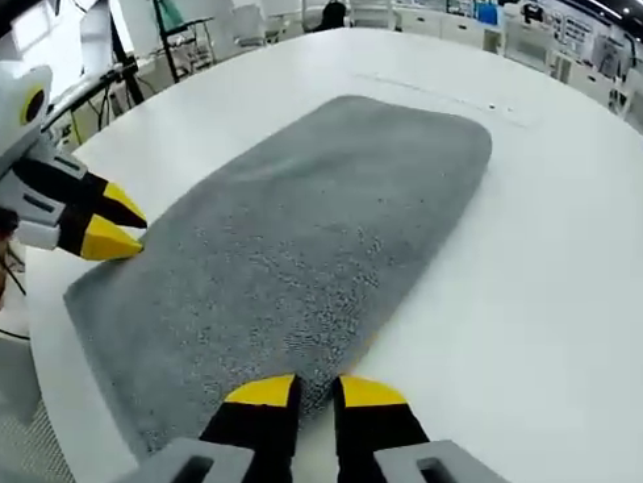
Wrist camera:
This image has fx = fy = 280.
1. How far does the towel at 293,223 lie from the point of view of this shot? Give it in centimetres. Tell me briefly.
Measured from the camera, the towel at 293,223 is 17.0 centimetres away.
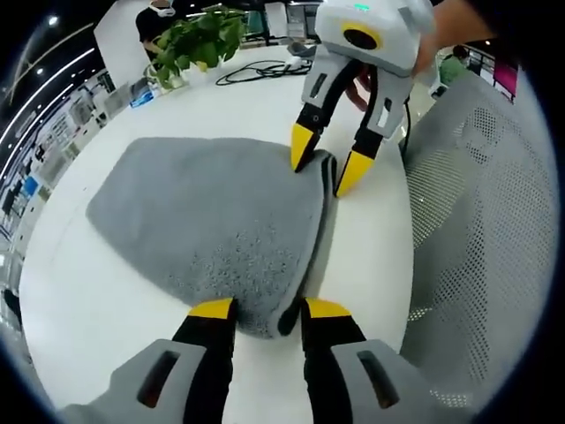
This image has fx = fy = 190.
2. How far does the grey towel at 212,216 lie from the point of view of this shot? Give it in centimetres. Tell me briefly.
Measured from the camera, the grey towel at 212,216 is 16.3 centimetres away.
